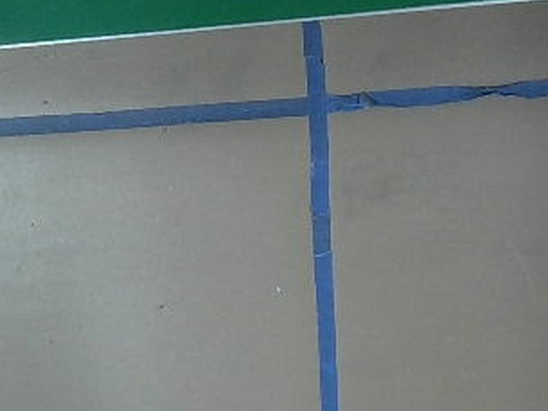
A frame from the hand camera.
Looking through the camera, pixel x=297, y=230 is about 468 millimeters away.
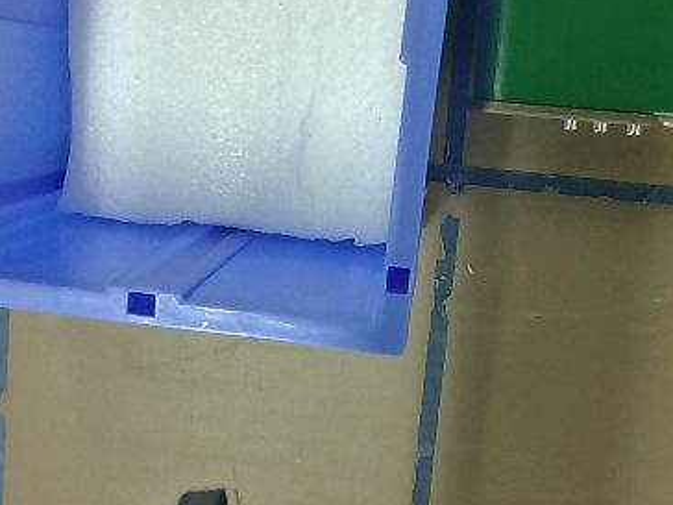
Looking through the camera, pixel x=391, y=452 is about 481 millimeters away.
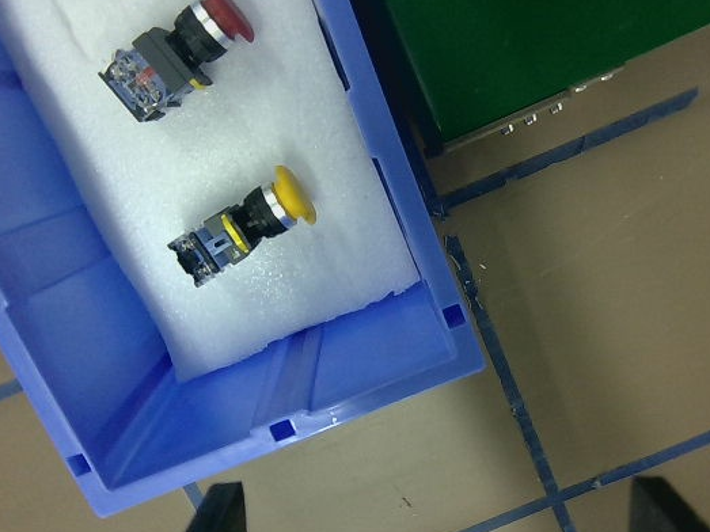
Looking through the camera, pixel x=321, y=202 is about 381 millimeters away.
